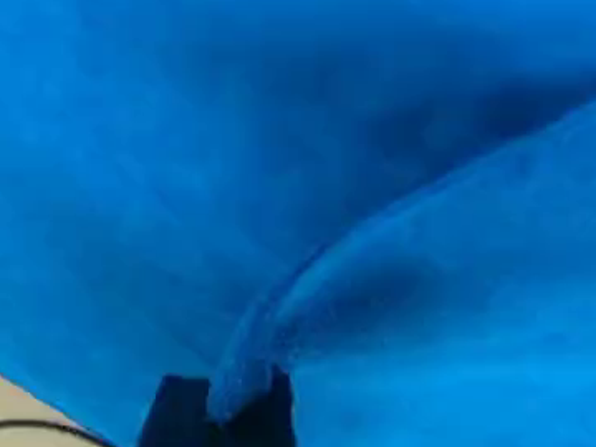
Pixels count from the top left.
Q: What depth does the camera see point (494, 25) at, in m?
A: 0.216
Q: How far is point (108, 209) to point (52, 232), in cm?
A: 3.1
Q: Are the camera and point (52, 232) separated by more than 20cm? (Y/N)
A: Y
